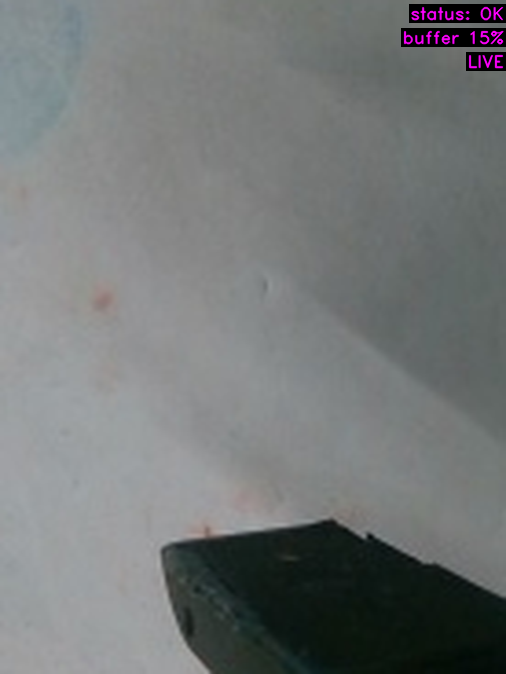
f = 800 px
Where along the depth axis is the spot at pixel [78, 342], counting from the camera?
about 143 millimetres
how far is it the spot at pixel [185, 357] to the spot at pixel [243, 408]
about 13 millimetres
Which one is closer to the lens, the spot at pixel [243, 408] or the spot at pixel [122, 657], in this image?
the spot at pixel [243, 408]
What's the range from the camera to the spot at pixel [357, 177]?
about 117 millimetres
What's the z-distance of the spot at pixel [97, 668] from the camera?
about 162 millimetres
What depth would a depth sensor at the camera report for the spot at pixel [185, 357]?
about 136 millimetres
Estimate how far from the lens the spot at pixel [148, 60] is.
about 124 millimetres
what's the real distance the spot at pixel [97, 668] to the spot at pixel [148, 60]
about 117 millimetres
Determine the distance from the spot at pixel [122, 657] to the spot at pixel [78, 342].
about 64 millimetres
